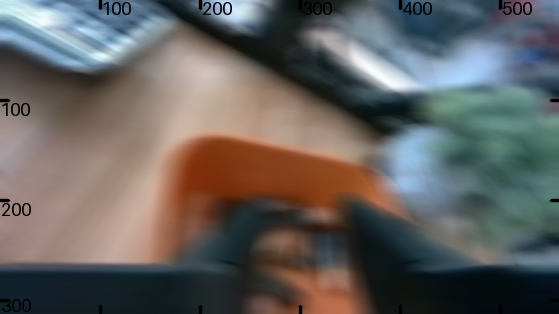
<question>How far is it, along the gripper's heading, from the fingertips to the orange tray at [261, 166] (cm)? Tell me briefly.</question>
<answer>About 8.0 centimeters, forward only.</answer>
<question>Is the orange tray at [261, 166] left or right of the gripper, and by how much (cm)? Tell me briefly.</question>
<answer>Roughly 2.4 centimeters left.</answer>
